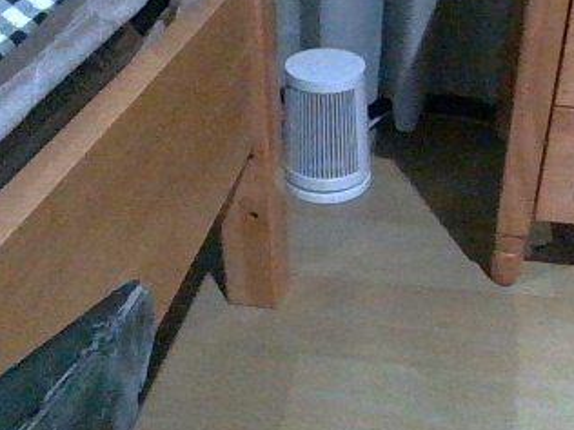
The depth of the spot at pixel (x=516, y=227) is 0.80 m.
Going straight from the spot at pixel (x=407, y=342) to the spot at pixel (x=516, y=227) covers 0.18 m.
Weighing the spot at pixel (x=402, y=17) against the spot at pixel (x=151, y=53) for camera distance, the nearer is the spot at pixel (x=151, y=53).
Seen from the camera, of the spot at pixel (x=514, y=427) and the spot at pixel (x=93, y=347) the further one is the spot at pixel (x=514, y=427).
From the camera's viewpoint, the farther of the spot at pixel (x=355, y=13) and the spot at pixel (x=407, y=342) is the spot at pixel (x=355, y=13).
